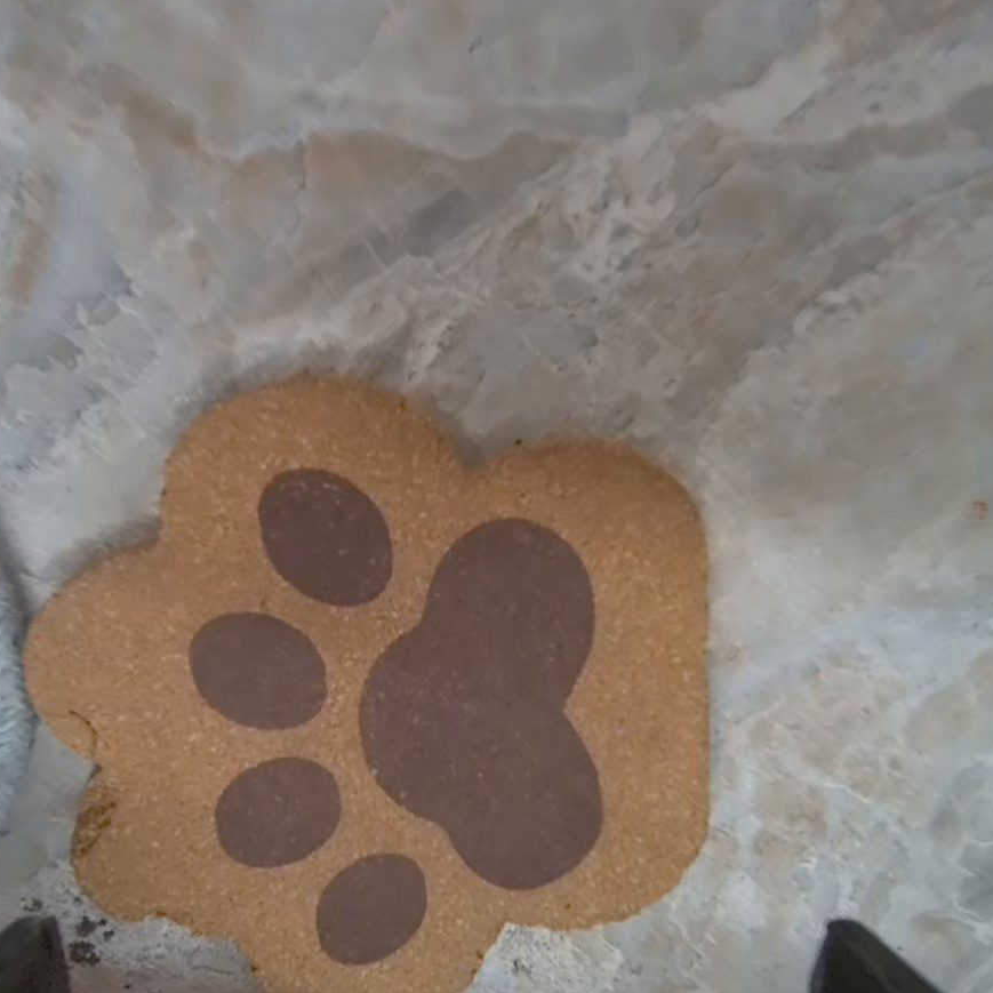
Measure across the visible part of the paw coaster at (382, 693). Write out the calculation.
True size ≈ 12.2 cm
Edge pixels: (33, 698), (707, 698)
Size in pixels = 707 - 33 = 674 px
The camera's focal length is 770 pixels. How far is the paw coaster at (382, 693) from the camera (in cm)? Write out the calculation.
Distance from the camera = focal length · true size / size in pixels = 770 · 12.2 / 674 = 13.9 cm
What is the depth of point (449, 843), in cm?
14.6
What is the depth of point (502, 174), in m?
0.12
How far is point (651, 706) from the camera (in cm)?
14.1
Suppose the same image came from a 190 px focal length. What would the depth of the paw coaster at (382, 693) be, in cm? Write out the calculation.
Distance from the camera = focal length · true size / size in pixels = 190 · 12.2 / 674 = 3.4 cm
